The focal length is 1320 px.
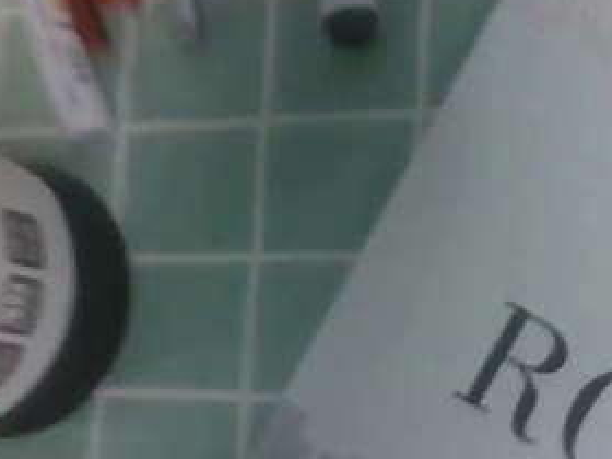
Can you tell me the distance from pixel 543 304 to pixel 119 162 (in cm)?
14.4

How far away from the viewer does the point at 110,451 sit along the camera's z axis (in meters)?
0.386

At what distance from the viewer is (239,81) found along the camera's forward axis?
39.2cm

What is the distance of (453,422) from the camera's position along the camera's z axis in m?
0.332

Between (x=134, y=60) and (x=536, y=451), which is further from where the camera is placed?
(x=134, y=60)

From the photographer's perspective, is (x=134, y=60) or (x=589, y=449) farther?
(x=134, y=60)

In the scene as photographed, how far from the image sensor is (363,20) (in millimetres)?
369

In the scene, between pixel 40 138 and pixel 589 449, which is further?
pixel 40 138

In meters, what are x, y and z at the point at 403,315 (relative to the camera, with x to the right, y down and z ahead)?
(0.025, 0.023, 0.344)

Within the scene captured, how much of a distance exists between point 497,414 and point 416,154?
2.90 inches

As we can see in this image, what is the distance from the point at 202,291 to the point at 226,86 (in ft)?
0.201

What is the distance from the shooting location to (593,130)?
1.083ft

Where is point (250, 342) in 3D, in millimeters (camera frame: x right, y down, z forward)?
(-16, 32, 373)

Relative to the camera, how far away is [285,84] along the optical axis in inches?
15.16

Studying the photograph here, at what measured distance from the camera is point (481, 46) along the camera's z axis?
1.143 feet

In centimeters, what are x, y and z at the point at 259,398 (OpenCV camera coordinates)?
(-1.3, 4.7, 36.6)

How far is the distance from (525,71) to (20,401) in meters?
0.162

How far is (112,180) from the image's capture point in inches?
15.91

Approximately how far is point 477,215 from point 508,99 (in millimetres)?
31

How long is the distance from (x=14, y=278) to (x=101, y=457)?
0.228 feet

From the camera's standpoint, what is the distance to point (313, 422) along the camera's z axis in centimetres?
35.0
